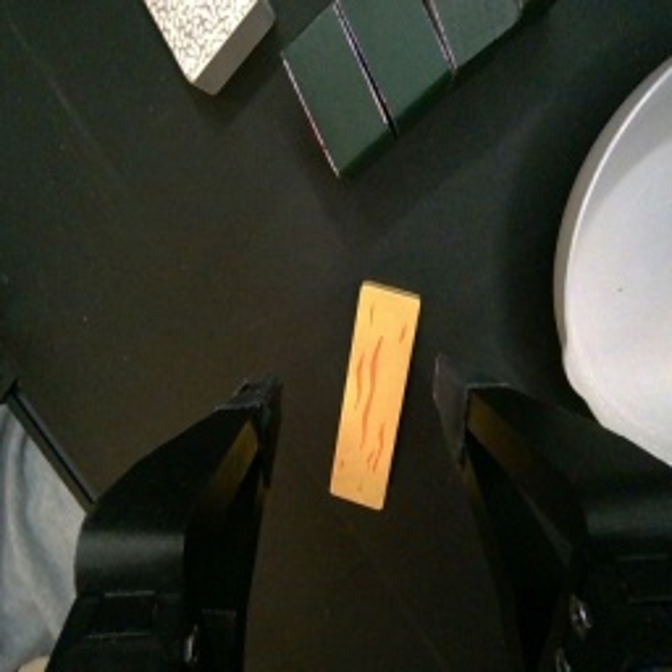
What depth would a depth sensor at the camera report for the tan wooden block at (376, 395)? 18.3 centimetres.
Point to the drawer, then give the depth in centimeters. No drawer visible.
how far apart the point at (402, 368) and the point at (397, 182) 6.0 centimetres.
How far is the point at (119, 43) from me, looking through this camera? 18.1 centimetres.
